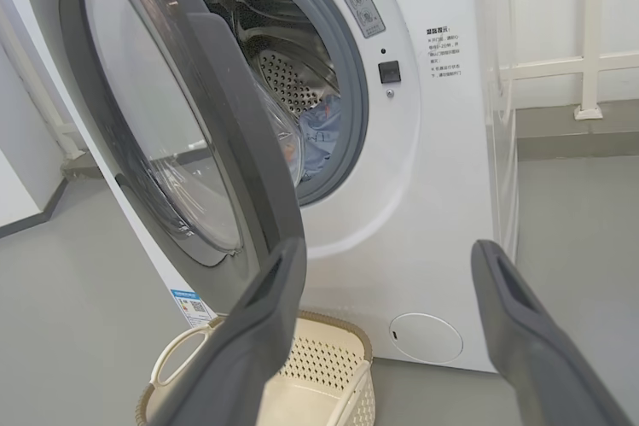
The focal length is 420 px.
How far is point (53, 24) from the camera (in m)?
0.48
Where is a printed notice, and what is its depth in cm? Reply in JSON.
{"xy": [442, 40], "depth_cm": 38.7}
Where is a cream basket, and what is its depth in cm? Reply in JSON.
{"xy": [317, 411], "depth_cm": 60.8}
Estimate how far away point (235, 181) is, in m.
0.26
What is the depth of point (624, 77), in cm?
109.4
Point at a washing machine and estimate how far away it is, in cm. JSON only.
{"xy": [234, 64], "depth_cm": 24.5}
